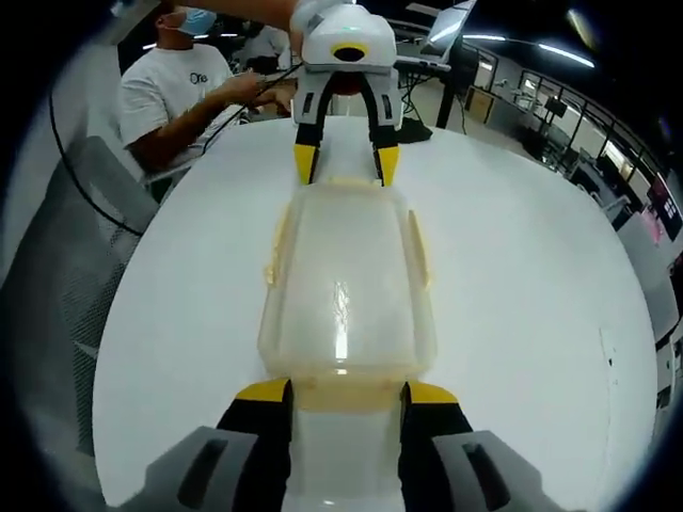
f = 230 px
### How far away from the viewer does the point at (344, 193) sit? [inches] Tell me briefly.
I'd estimate 7.9 inches.

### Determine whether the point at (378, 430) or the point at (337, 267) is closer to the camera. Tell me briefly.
The point at (378, 430) is the nearer one.

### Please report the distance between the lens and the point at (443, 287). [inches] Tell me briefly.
Estimated at 6.5 inches.

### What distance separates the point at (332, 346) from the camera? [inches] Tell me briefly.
Maybe 5.0 inches.

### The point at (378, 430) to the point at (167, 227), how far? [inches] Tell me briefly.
11.0 inches

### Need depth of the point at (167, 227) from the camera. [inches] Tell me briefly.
Roughly 7.7 inches.

